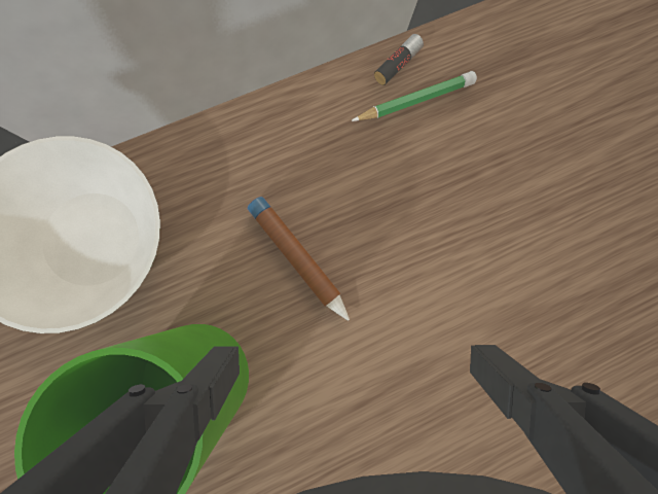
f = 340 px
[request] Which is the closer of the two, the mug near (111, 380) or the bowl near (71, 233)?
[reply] The mug.
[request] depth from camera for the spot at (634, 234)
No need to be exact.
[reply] Approx. 30cm.
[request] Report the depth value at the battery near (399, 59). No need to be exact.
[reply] Approx. 29cm.
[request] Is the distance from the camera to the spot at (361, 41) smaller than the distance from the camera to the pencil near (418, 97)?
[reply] No.
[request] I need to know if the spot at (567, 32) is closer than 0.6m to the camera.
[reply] Yes.
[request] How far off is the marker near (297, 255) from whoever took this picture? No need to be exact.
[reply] Approx. 26cm.
